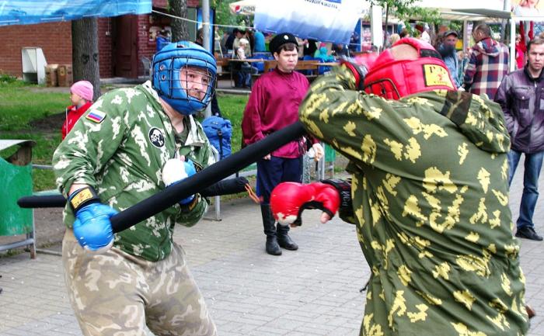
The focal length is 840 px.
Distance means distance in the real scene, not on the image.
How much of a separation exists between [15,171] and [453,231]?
5.45 m

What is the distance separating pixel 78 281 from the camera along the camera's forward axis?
11.6 feet

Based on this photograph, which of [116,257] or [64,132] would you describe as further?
[64,132]

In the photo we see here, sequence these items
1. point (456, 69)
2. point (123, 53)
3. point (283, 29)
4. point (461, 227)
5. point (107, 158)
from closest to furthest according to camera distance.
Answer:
point (461, 227), point (107, 158), point (283, 29), point (456, 69), point (123, 53)

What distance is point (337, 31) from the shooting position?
11.2 meters

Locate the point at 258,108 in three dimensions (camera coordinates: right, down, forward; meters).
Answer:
(-0.13, -0.55, 7.77)

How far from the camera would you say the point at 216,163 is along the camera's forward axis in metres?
3.03

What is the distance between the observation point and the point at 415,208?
273cm

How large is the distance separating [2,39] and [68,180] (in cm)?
2530

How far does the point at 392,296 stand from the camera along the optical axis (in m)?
2.80

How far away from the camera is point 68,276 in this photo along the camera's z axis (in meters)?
3.61

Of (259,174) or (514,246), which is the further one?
(259,174)

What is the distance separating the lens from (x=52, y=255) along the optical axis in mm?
7859

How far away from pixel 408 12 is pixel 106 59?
12782 millimetres

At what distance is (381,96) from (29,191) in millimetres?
5260

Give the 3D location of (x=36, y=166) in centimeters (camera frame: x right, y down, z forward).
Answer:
(-229, -2, 817)

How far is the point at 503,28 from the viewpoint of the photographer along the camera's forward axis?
59.4ft

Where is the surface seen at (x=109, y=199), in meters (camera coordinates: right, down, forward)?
(-0.69, 0.13, 3.55)

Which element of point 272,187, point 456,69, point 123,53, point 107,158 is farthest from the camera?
point 123,53

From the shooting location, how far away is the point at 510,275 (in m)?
2.84

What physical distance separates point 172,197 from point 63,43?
23760mm

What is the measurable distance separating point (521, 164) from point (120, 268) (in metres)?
11.2
